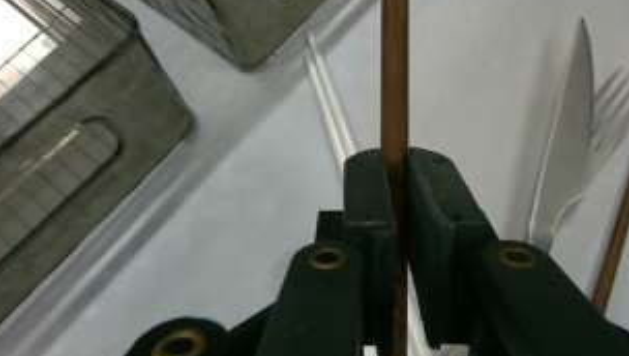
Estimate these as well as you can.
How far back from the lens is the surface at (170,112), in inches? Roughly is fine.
approx. 8 in

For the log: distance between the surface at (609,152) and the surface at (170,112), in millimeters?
approx. 216 mm

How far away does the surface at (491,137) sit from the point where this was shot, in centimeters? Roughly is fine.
approx. 22 cm

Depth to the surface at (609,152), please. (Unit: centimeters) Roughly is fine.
approx. 21 cm

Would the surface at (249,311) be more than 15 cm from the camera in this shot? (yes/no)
yes

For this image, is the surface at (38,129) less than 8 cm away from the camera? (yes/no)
no

